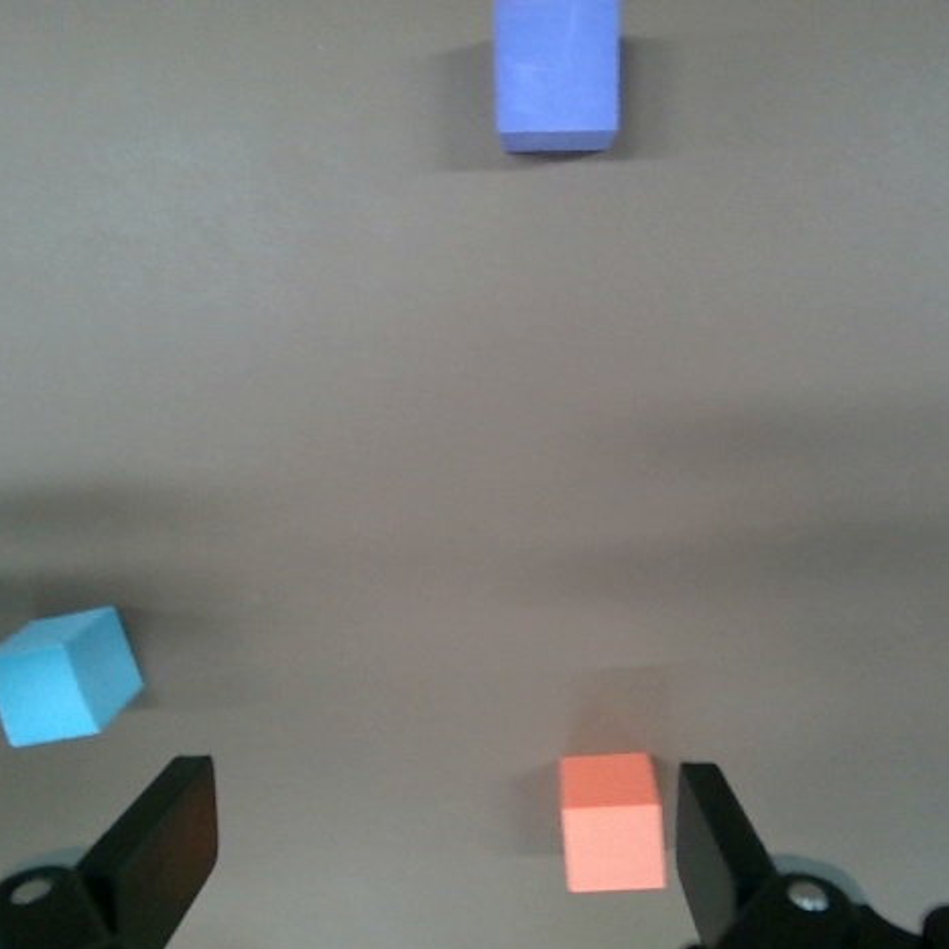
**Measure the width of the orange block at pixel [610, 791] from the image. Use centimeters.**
I'd put it at 6.1 centimeters.

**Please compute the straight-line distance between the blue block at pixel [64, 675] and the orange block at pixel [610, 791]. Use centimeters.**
They're about 34.9 centimeters apart.

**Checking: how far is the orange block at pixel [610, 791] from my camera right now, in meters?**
The camera is 0.508 meters from the orange block at pixel [610, 791].

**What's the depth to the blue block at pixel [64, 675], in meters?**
It's 0.477 meters away.

